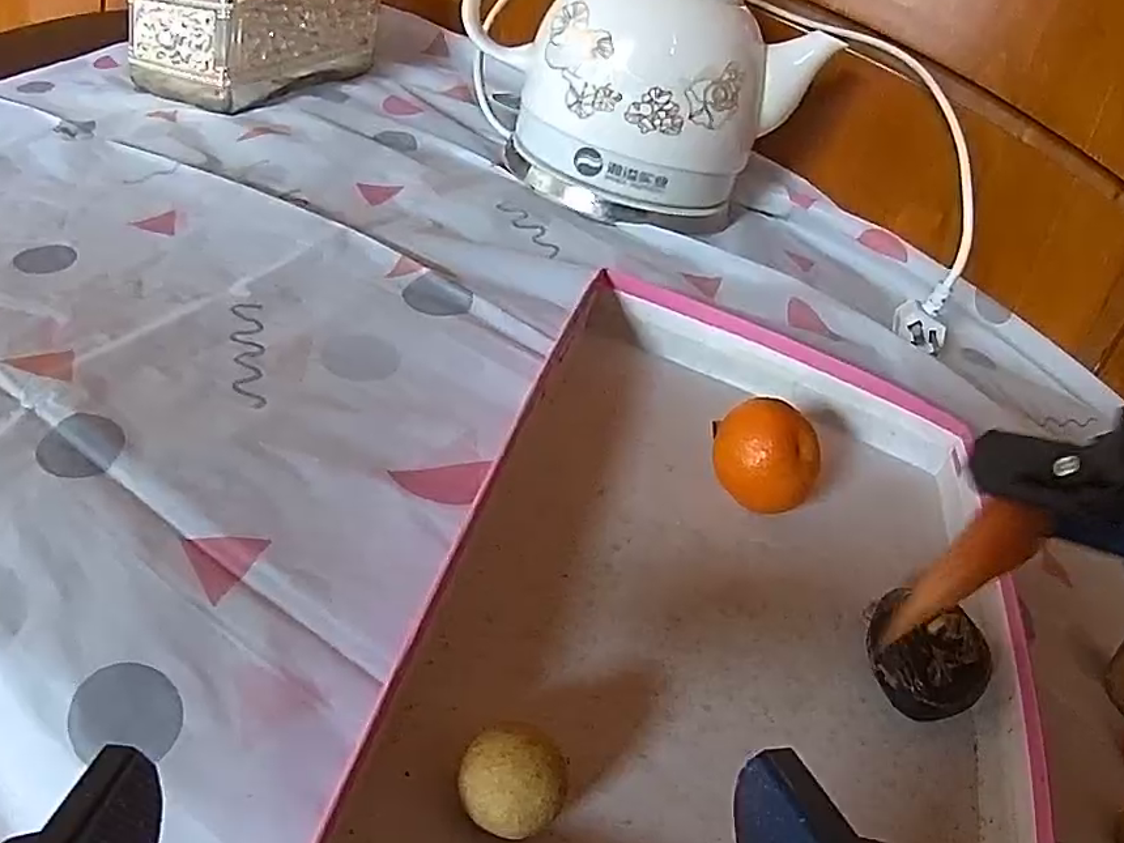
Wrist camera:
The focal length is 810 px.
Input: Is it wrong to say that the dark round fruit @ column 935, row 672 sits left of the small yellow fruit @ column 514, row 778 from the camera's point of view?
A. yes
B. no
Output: A. yes
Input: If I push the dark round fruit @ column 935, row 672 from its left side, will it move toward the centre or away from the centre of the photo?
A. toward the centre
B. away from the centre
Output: B. away from the centre
